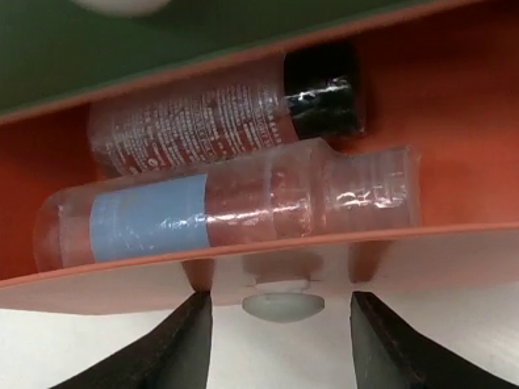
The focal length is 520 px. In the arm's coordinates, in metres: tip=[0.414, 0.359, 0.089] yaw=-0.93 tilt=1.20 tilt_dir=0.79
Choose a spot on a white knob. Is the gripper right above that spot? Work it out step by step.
White knob: at (281, 304)
Where the gripper would land: (284, 310)
Gap right in the image ≈ -0.002 m
Gap up in the image ≈ 0.002 m
Image right, in the arm's axes = (cos(yaw), sin(yaw)) = (cos(-0.93), sin(-0.93)) = (0.598, -0.802)
Image up, in the arm's axes = (-sin(yaw), cos(yaw)) = (0.802, 0.598)
Move = gap right × image right + gap up × image up = -0.002 × (0.598, -0.802) + 0.002 × (0.802, 0.598) = (0.000, 0.003) m
Goal = tip + move = (0.414, 0.359) + (0.000, 0.003) = (0.414, 0.362) m
Length of the move = √(0.000² + 0.003²) = 0.003 m
Lined up (within 0.02 m)? 0.003 < 0.02, so yes
